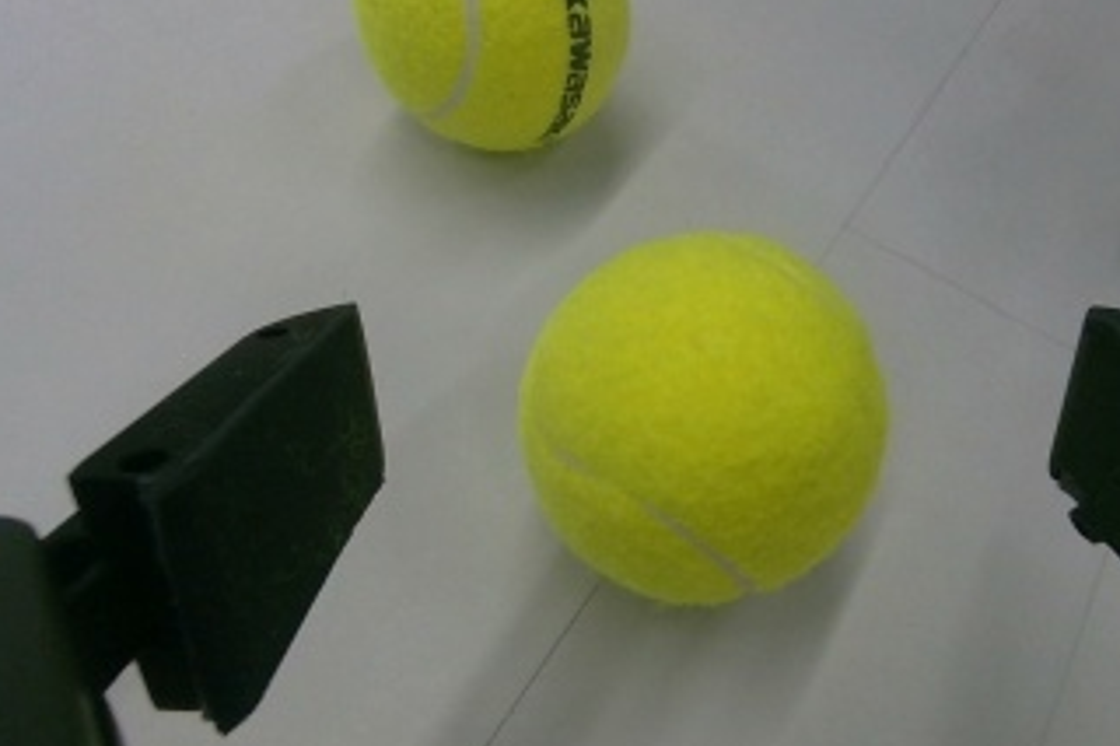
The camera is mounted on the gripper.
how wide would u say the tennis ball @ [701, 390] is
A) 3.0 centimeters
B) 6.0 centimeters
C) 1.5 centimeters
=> B)
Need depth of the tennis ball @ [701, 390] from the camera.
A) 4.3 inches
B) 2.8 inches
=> A)
